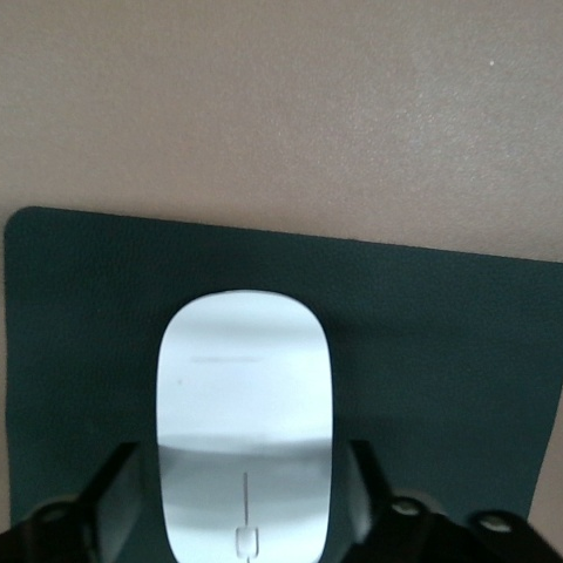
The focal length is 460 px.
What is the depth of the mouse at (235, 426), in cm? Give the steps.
Physical size ≈ 6.1 cm
Opposite edges: (156, 426), (332, 426)
Apparent size = 332 - 156 = 176 px
Distance from the camera = focal length * physical size / apparent size = 460 * 6.1 / 176 = 15.9 cm
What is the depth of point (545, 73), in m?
0.143
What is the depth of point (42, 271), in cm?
15.2
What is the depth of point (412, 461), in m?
0.175
